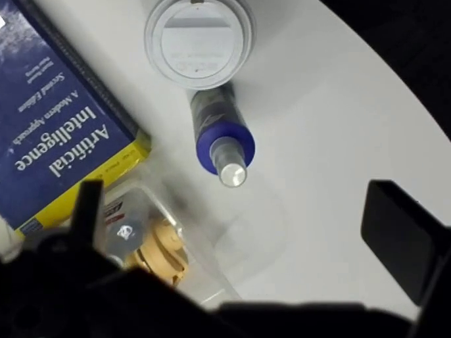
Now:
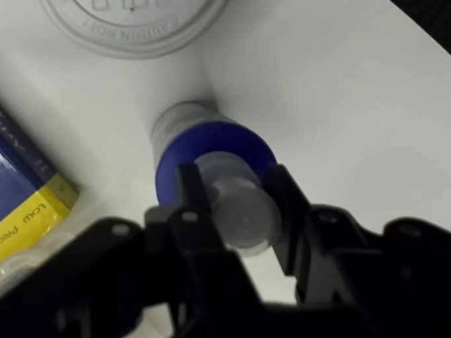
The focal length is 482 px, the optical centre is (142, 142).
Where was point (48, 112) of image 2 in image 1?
[134, 91]
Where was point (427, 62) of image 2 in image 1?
[375, 68]
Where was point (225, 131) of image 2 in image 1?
[238, 134]
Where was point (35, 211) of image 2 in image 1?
[129, 153]
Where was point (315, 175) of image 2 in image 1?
[297, 135]
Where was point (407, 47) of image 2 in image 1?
[363, 58]
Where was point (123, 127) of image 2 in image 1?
[179, 102]
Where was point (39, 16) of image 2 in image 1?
[131, 33]
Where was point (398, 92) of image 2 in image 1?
[354, 86]
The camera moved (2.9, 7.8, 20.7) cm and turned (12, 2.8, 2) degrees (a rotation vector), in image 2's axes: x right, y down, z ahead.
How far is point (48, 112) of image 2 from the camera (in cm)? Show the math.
In image 1: (134, 91)
Lens distortion: small
Without the rotation = (134, 91) rotated by (-12, -2.8, -2) degrees = (110, 193)
Disparity in y = 193 - 112 = 81 px
Pixels from centre = 193 - 142 = 51 px
Depth = (focal length × move down - pixels from centre × move ahead) / disparity = (482 × 7.8 - 51 × 20.7) / 81 = (3759.6 - 1055.7) / 81 = 2703.9 / 81 = 33.4 cm
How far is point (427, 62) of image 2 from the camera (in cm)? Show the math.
In image 1: (375, 68)
Lens distortion: small
Without the rotation = (375, 68) rotated by (-12, -2.8, -2) degrees = (343, 163)
Disparity in y = 163 - 62 = 101 px
Pixels from centre = 163 - 142 = 21 px
Depth = (focal length × move down - pixels from centre × move ahead) / disparity = (482 × 7.8 - 21 × 20.7) / 101 = (3759.6 - 434.7) / 101 = 3324.9 / 101 = 32.9 cm
